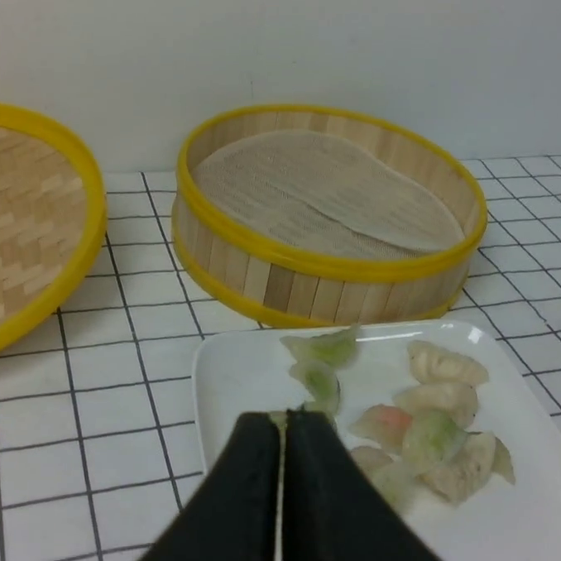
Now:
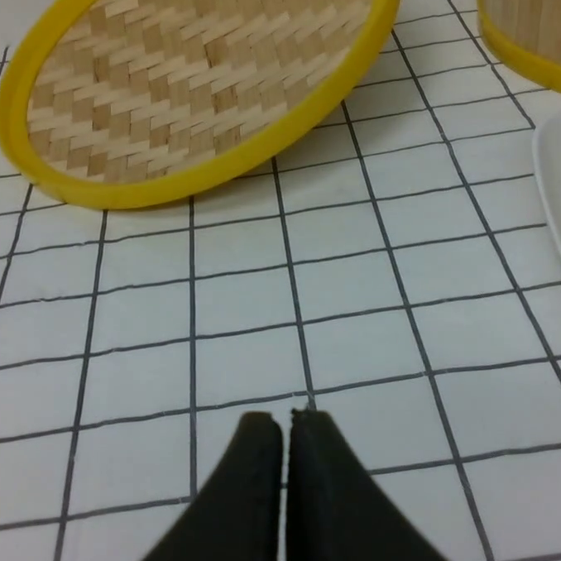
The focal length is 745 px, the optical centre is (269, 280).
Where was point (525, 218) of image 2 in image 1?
[185, 414]
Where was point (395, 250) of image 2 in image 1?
[85, 440]
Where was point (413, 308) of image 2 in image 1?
[93, 494]
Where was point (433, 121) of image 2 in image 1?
[128, 320]
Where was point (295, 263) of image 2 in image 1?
[1, 450]
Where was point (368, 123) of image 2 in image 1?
[75, 316]
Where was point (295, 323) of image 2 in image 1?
out of view
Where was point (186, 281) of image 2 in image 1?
out of view
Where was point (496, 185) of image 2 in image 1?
[168, 384]
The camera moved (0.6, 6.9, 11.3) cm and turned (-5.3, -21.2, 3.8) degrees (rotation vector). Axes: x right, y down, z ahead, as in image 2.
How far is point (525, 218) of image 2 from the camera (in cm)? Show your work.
In image 1: (185, 414)
Lens distortion: small
With the camera's turn undone = (185, 414) rotated by (5.3, 21.2, -3.8) degrees = (472, 342)
Parallax in y = 342 − 218 = 124 px
Pixels from centre = 342 − 280 = 62 px
Depth = (focal length × move down − pixels from centre × move ahead) ÷ parallax = (745 × 6.9 − 62 × 11.3) ÷ 124 = (5140.5 − 700.6) ÷ 124 = 4439.9 ÷ 124 = 35.8 cm
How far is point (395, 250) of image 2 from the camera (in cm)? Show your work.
In image 1: (85, 440)
Lens distortion: small
With the camera's turn undone = (85, 440) rotated by (5.3, 21.2, -3.8) degrees = (374, 368)
Parallax in y = 368 − 250 = 118 px
Pixels from centre = 368 − 280 = 88 px
Depth = (focal length × move down − pixels from centre × move ahead) ÷ parallax = (745 × 6.9 − 88 × 11.3) ÷ 118 = (5140.5 − 994.4) ÷ 118 = 4146.1 ÷ 118 = 35.1 cm
